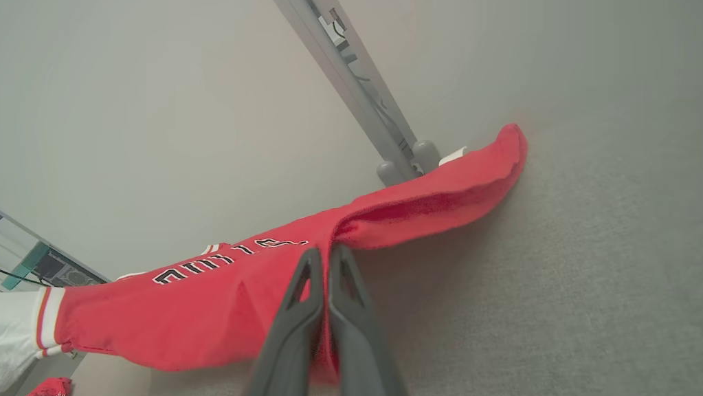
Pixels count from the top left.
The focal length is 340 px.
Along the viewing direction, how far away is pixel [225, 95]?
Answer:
0.599 m.
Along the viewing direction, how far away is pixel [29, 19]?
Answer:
0.525 m.
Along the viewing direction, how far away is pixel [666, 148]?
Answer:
0.233 m.
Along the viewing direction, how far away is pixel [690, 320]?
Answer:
0.153 m.
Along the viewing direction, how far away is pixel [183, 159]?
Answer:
0.685 m.
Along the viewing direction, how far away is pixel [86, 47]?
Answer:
0.526 m.
